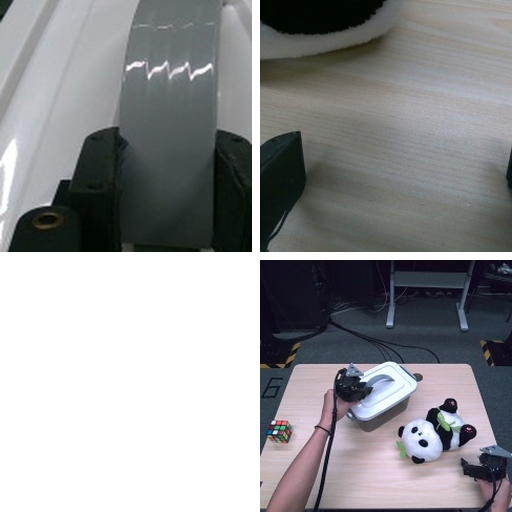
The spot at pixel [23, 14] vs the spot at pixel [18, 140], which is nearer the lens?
spot at pixel [18, 140]
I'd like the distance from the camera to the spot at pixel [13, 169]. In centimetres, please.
17.4
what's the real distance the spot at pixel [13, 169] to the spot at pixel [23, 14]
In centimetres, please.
9.7
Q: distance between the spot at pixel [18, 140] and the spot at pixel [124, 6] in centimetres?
10.5
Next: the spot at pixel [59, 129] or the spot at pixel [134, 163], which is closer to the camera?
spot at pixel [134, 163]
